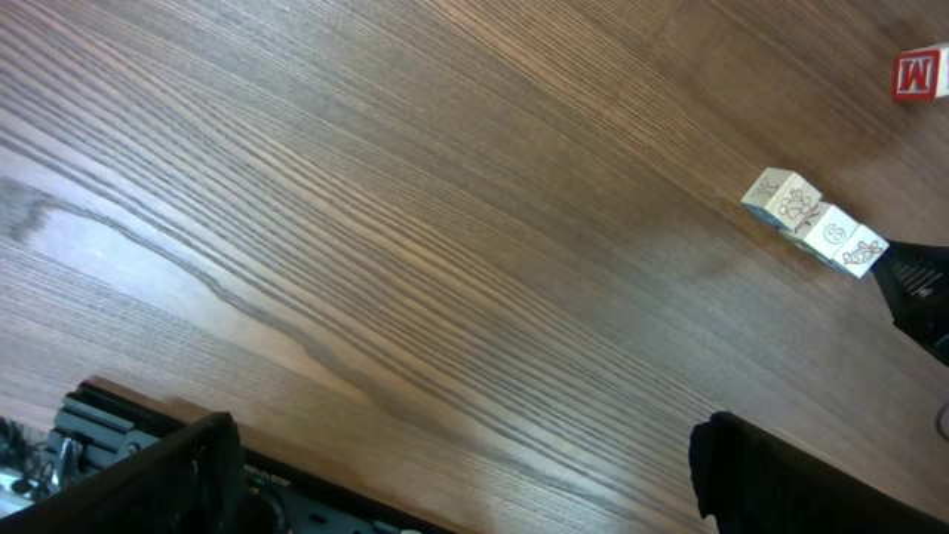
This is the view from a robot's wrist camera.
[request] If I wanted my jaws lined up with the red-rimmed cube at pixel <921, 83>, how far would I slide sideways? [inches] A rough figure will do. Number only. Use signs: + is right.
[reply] +12
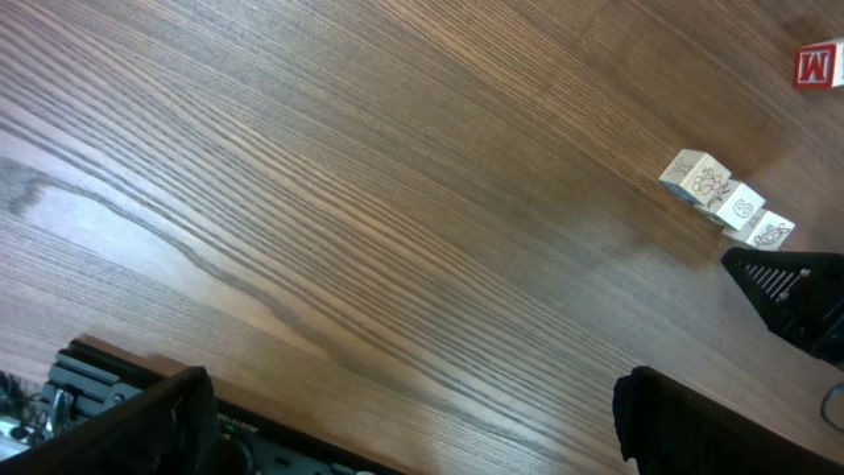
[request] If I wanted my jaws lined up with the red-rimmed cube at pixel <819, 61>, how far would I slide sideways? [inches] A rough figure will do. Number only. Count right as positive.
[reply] +12
